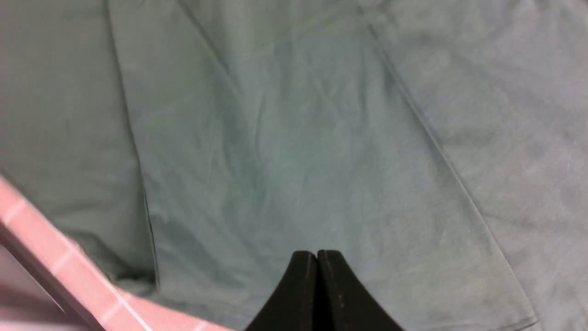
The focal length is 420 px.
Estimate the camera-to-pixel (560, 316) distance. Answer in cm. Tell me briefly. Pixel (560, 316) has a depth from the camera of 27.7 cm.
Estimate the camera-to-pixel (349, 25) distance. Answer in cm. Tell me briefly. Pixel (349, 25) has a depth from the camera of 29.1 cm.
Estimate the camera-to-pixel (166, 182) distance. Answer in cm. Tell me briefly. Pixel (166, 182) has a depth from the camera of 28.4 cm.
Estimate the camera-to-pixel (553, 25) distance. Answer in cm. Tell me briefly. Pixel (553, 25) has a depth from the camera of 28.7 cm.
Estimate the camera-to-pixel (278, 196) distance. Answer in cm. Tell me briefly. Pixel (278, 196) has a depth from the camera of 28.3 cm.
